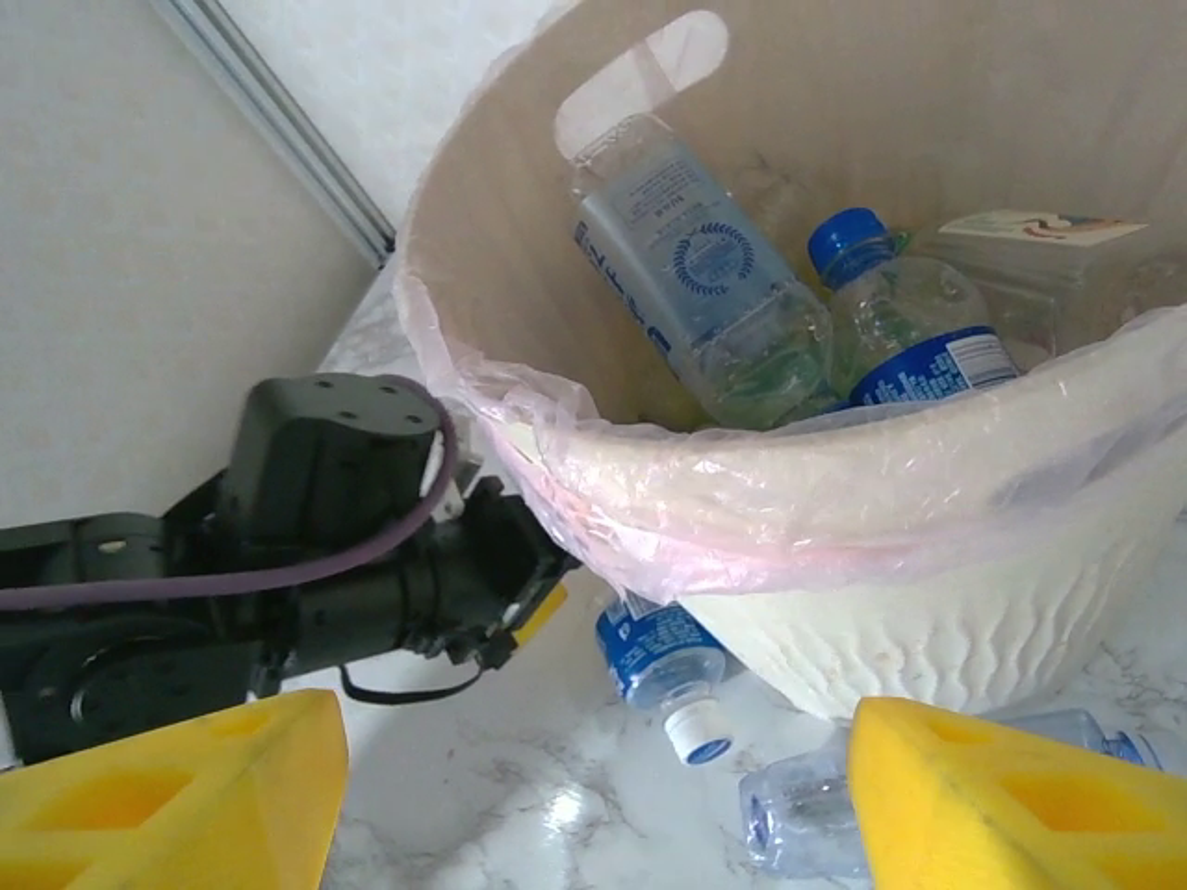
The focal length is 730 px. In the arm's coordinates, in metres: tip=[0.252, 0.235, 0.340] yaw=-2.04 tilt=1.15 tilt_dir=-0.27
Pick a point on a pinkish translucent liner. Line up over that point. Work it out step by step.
Pinkish translucent liner: at (779, 507)
Going straight down, the gripper lands: below the image
Gap right in the image ≈ 0.023 m
Gap up in the image ≈ 0.054 m
Image right, in the arm's axes = (cos(yaw), sin(yaw)) = (cos(-2.04), sin(-2.04)) = (-0.452, -0.892)
Image up, in the arm's axes = (-sin(yaw), cos(yaw)) = (0.892, -0.452)
Move = gap right × image right + gap up × image up = 0.023 × (-0.452, -0.892) + 0.054 × (0.892, -0.452) = (0.038, -0.045) m
Target = tip + move = (0.252, 0.235) + (0.038, -0.045) = (0.290, 0.190) m
Distance to move = √(0.038² + (-0.045)²) = 0.059 m
Already lined up (within 0.02 m)? 0.059 ≥ 0.02, so no
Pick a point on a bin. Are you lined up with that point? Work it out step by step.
Bin: at (891, 559)
Going straight down, the gripper lands: below the image
Gap right in the image ≈ 0.042 m
Gap up in the image ≈ 0.055 m
Image right, in the arm's axes = (cos(yaw), sin(yaw)) = (cos(-2.04), sin(-2.04)) = (-0.452, -0.892)
Image up, in the arm's axes = (-sin(yaw), cos(yaw)) = (0.892, -0.452)
Move = gap right × image right + gap up × image up = 0.042 × (-0.452, -0.892) + 0.055 × (0.892, -0.452) = (0.030, -0.062) m
Target = tip + move = (0.252, 0.235) + (0.030, -0.062) = (0.282, 0.173) m
Distance to move = √(0.030² + (-0.062)²) = 0.069 m
Lined up (within 0.02 m)? 0.069 ≥ 0.02, so no
